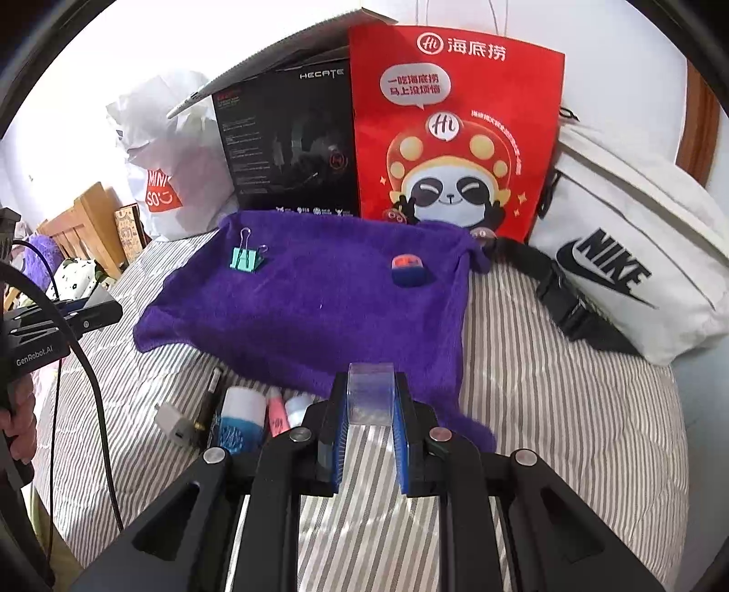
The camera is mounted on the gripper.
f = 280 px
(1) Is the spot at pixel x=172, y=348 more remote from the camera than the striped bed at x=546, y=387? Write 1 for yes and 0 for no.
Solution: 1
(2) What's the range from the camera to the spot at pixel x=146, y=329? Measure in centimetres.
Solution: 24.5
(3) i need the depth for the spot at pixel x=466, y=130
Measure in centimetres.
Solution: 24.4
